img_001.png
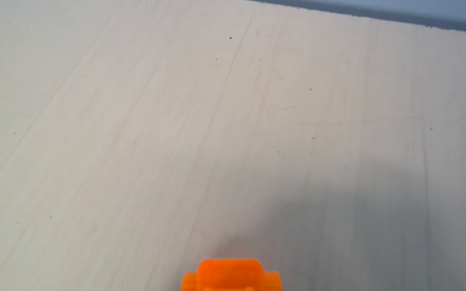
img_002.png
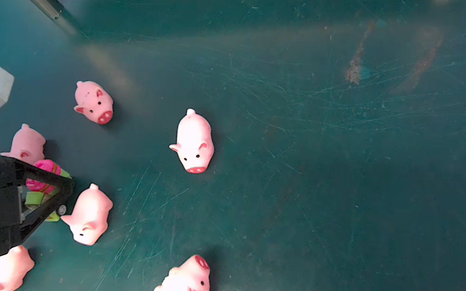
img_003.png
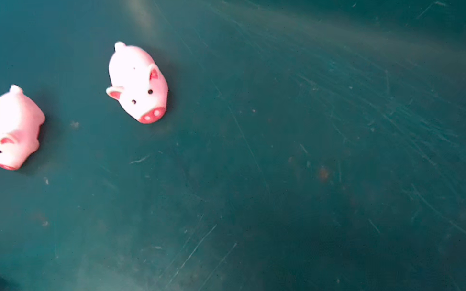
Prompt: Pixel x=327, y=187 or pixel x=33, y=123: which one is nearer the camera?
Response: The nearer one is pixel x=327, y=187.

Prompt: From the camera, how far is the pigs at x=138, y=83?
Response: Estimated at 7.4in.

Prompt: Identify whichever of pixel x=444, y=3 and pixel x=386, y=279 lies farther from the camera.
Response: Pixel x=444, y=3 is the farther one.

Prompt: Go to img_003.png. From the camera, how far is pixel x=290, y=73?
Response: Estimated at 8.0in.

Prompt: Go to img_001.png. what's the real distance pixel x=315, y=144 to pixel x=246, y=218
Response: Somewhere around 1.6in.

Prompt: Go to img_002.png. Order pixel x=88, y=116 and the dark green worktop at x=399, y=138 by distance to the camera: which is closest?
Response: It looks like the dark green worktop at x=399, y=138 is nearer.

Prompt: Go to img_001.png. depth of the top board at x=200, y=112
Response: That's 5.6in.

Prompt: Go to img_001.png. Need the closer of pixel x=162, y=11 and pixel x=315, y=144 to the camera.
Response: Pixel x=315, y=144 is the nearer one.

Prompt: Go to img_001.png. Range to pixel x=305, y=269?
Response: Pixel x=305, y=269 sits about 4.2in away.

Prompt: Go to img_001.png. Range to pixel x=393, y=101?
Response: 5.7in.

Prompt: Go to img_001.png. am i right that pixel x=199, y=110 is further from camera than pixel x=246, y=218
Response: yes

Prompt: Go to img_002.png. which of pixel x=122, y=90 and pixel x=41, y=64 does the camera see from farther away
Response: Pixel x=41, y=64 is more distant.

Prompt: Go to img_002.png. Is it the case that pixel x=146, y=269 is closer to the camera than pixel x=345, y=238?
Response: no

